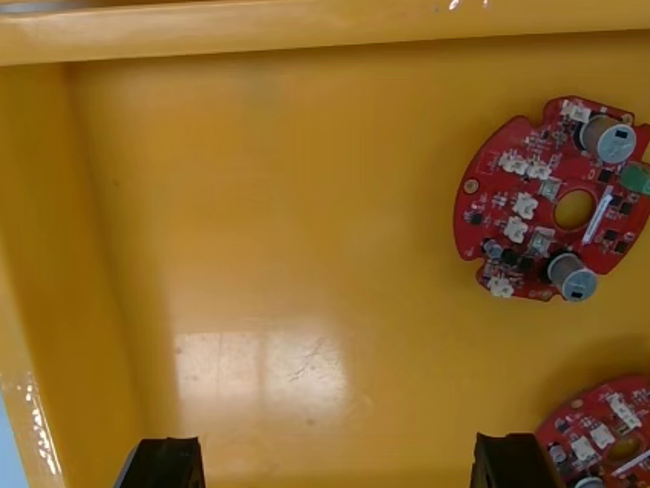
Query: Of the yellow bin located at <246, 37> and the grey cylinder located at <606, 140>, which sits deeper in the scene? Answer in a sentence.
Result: Comparing the yellow bin located at <246, 37> with the grey cylinder located at <606, 140>, the object at greater depth is the grey cylinder.
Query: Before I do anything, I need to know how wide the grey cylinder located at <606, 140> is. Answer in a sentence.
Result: In reality, the grey cylinder located at <606, 140> is 21 millimeters wide.
